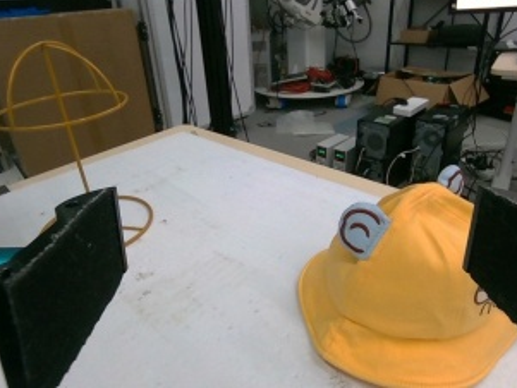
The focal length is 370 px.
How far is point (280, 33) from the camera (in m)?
3.328
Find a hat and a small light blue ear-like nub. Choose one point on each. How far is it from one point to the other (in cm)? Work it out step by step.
Hat: pixel (409, 328), depth ≈ 29.3 cm
Small light blue ear-like nub: pixel (364, 220), depth ≈ 30.1 cm
Offset in the image plane ≈ 9.1 cm
Depth offset = 30.1 − 29.3 = 0.8 cm
Total distance = √(offset in the image plane² + depth offset²) = √(9.1² + 0.8²) = 9.1 cm
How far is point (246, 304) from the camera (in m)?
0.390
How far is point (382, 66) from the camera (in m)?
3.385
